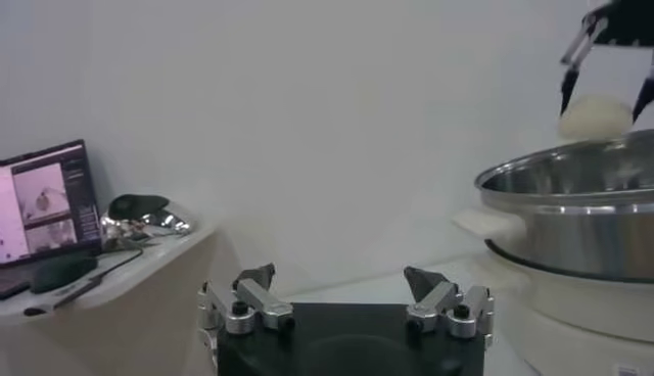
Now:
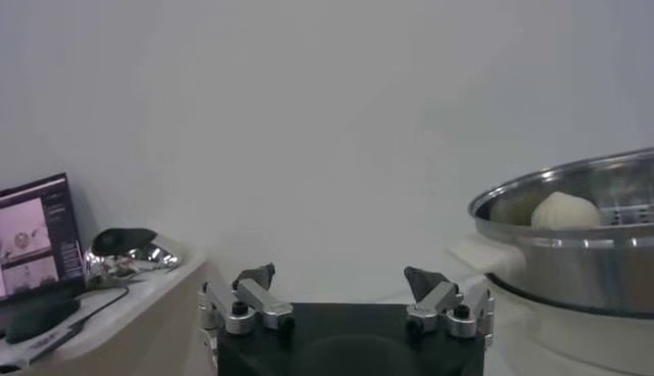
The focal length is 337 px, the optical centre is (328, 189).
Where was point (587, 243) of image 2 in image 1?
[589, 210]
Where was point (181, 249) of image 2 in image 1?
[193, 217]
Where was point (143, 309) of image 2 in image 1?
[156, 268]
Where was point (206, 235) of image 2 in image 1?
[217, 205]
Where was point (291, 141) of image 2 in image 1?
[303, 115]
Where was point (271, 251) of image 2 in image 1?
[279, 223]
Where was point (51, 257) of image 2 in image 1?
[70, 220]
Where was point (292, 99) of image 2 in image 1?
[305, 73]
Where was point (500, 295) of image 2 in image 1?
[498, 264]
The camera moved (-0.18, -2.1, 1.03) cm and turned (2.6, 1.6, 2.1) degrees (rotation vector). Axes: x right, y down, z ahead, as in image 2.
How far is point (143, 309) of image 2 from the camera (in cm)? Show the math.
Same point in image 1: (156, 268)
Lens distortion: small
Without the rotation = (156, 268) rotated by (-2.6, -1.6, -2.1) degrees = (145, 292)
Shift in y = 292 - 309 = -17 px
Pixels from centre = 292 - 189 = 103 px
Depth = (focal length * move down - pixels from centre * move ahead) / shift = (337 * (-2.1) - 103 * 1.03) / (-17) = (-707.7 - 106.09) / (-17) = -813.79 / (-17) = 47.9 cm
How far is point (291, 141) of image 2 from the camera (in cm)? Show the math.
Same point in image 1: (303, 115)
Lens distortion: small
Without the rotation = (303, 115) rotated by (-2.6, -1.6, -2.1) degrees = (291, 132)
Shift in y = 132 - 141 = -9 px, too small to triangulate
Depth by eye ~ 68.5 cm
